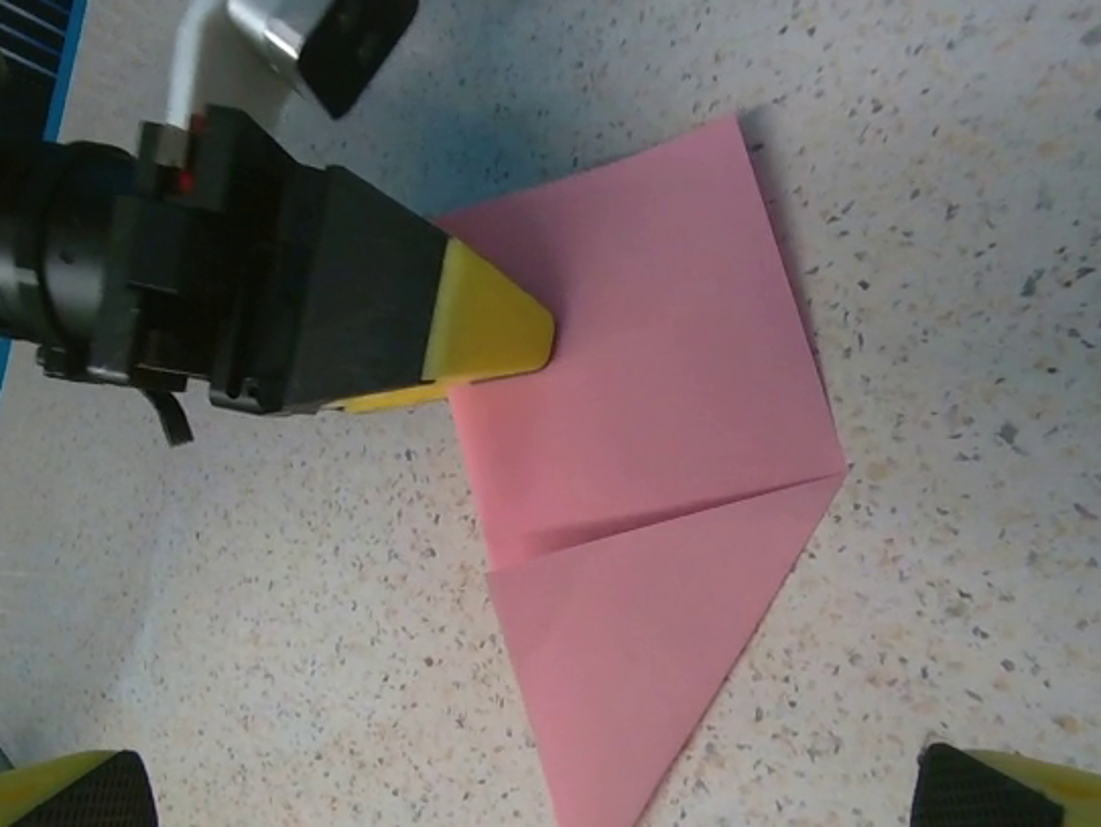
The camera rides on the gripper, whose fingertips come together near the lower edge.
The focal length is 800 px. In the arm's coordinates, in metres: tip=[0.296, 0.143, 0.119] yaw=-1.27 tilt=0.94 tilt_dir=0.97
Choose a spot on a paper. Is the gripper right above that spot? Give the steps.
Paper: at (657, 476)
Where the gripper would land: (857, 734)
Error right in the picture ≈ -0.044 m
Error up in the picture ≈ 0.065 m
Picture right, in the arm's axes = (cos(yaw), sin(yaw)) = (cos(-1.27), sin(-1.27)) = (0.296, -0.955)
Picture up, in the arm's axes = (-sin(yaw), cos(yaw)) = (0.955, 0.296)
Move = error right * picture right + error up * picture up = -0.044 * (0.296, -0.955) + 0.065 * (0.955, 0.296) = (0.049, 0.061) m
New position = tip + move = (0.296, 0.143) + (0.049, 0.061) = (0.345, 0.204) m
Length of the move = sqrt(0.049^2 + 0.061^2) = 0.078 m
Lined up (within 0.02 m)? 0.078 >= 0.02, so no
